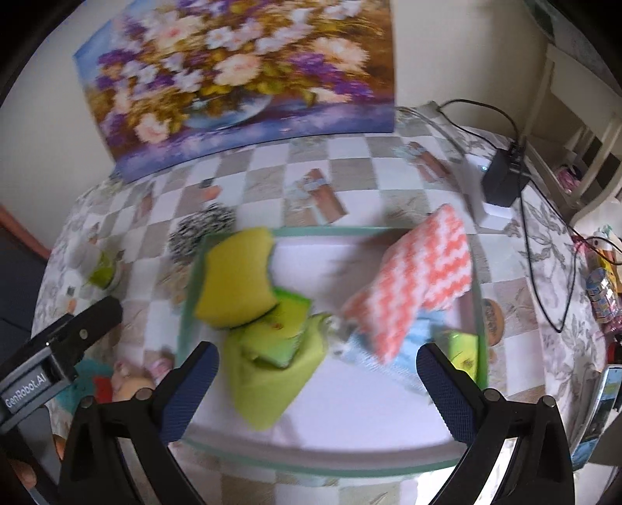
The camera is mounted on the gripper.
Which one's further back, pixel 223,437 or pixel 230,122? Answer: Pixel 230,122 is farther.
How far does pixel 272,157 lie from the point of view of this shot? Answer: 0.339 meters from the camera.
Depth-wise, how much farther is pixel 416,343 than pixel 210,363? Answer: It's 0.088 meters farther away.
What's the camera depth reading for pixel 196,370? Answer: Roughly 0.084 meters.
